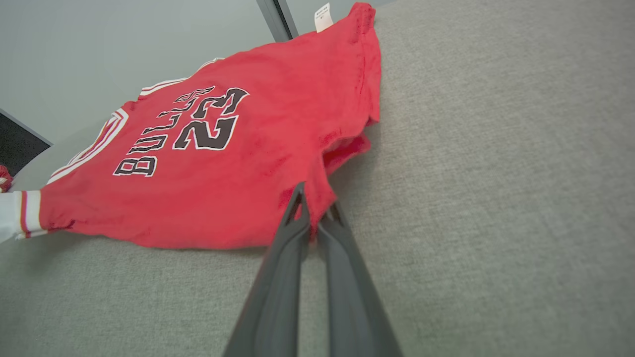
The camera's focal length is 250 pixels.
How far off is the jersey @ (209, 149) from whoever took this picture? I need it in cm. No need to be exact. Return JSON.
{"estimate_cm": 22}

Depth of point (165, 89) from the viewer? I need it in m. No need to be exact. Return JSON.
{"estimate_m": 0.38}

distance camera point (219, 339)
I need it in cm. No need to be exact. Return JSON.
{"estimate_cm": 13}

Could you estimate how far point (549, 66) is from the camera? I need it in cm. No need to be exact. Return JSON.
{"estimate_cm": 16}

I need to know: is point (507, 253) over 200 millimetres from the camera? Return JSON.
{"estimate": false}

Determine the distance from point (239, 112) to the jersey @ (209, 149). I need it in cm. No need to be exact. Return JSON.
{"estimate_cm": 5}

